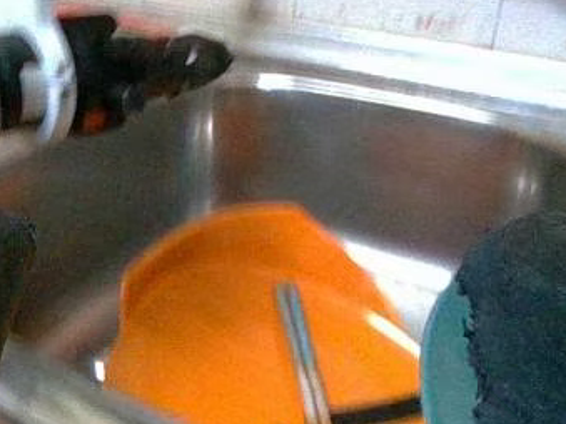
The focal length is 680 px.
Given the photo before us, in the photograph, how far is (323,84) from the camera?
57.1cm

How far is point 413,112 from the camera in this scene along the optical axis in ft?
1.756

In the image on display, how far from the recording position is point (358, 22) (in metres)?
0.628

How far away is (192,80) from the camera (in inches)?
13.83

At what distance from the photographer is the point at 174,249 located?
18.99 inches

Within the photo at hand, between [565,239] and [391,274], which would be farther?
[391,274]

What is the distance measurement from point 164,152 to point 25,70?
10.97 inches

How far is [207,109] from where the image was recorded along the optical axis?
582 millimetres

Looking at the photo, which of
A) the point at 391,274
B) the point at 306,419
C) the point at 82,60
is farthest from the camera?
the point at 391,274

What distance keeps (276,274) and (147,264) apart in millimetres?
95

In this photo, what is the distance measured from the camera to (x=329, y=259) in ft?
1.660

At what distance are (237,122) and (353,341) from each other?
22.2 cm

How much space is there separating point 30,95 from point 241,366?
22.5 cm

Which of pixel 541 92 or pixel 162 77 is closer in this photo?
pixel 162 77

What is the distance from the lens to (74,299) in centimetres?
50.7

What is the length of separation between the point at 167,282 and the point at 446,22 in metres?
0.330

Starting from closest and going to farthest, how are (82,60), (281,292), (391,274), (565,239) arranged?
(565,239) < (82,60) < (281,292) < (391,274)

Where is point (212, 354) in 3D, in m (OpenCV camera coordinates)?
(-0.047, 0.092, 0.439)

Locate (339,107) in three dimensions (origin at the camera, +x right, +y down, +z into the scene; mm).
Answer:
(46, -87, 563)

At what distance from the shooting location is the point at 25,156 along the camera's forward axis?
1.505 ft

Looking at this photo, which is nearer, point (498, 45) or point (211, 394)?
point (211, 394)

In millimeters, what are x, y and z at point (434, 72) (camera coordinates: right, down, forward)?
(125, -118, 576)

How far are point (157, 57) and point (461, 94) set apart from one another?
30.3 cm
